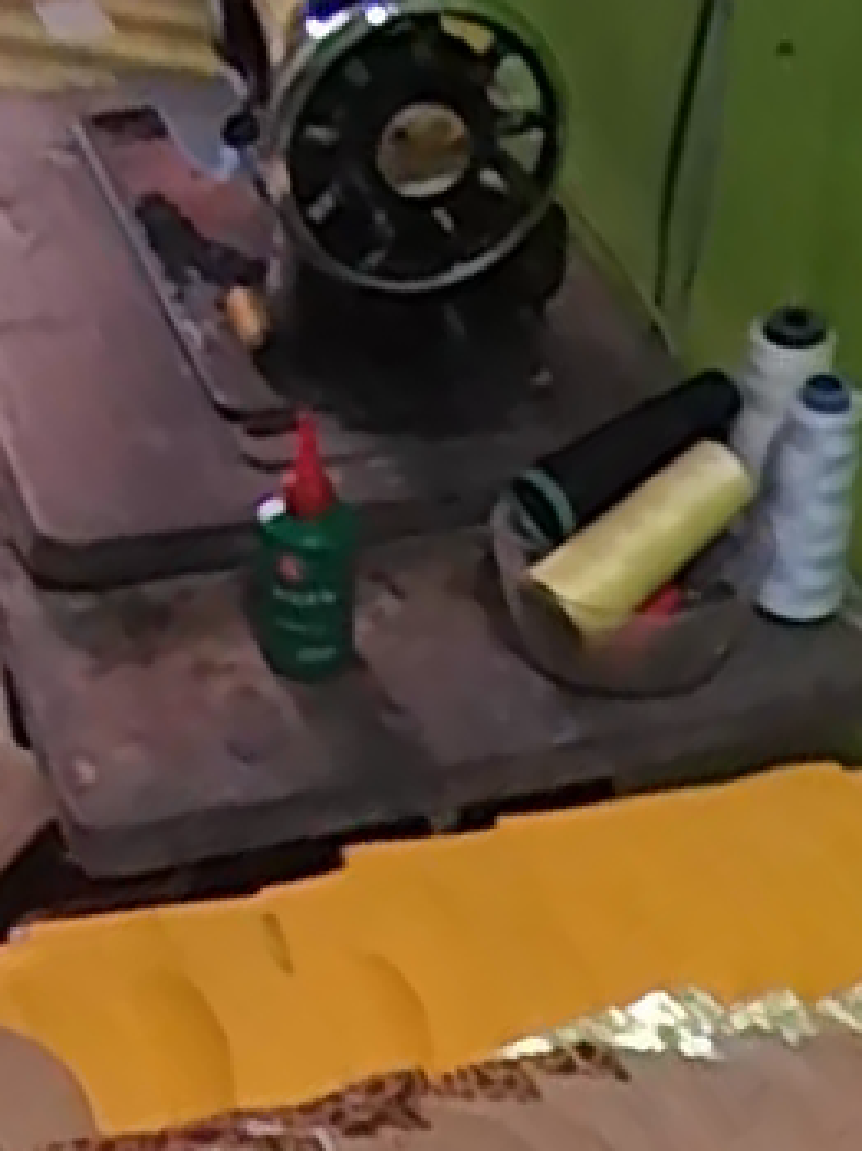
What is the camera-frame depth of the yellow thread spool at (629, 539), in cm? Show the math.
Opposite edges: (556, 610), (746, 466)
Physical size parallel to the image plane: about 10.4 cm
Size in the image = sqrt((746 - 556)^2 + (610 - 466)^2) = 238 px
Focal length: about 2100 px
Depth = focal length * physical size / size in the image = 2100 * 10.4 / 238 = 91.8 cm
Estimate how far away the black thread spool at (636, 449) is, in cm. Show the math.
Opposite edges: (516, 521), (738, 387)
Physical size parallel to the image plane: about 11.5 cm
Size in the image = sqrt((738 - 516)^2 + (521 - 387)^2) = 259 px
Depth = focal length * physical size / size in the image = 2100 * 11.5 / 259 = 93.2 cm
